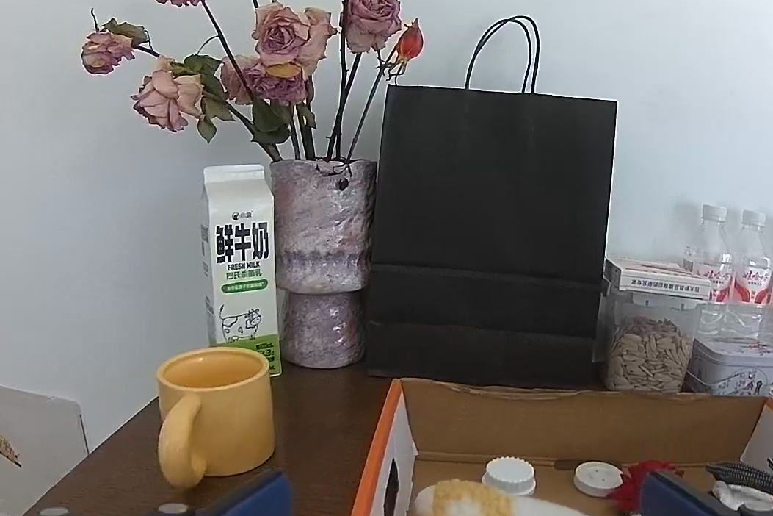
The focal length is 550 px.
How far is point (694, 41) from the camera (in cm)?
60.5
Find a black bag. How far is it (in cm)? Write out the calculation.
Pixel: (492, 188)
Endpoints: (377, 188), (607, 209)
Span in pixels = √((607 − 377)² + (209 − 188)²) = 231 px
Real span ≈ 24.8 cm
Distance = focal length × real span ÷ span in pixels = 550 × 24.8 ÷ 231 = 59.0 cm
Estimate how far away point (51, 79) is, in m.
0.626
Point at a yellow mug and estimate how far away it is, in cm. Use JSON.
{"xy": [214, 394], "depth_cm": 36.9}
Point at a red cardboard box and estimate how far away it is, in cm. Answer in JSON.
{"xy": [434, 431], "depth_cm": 44.0}
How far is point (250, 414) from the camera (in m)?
0.395
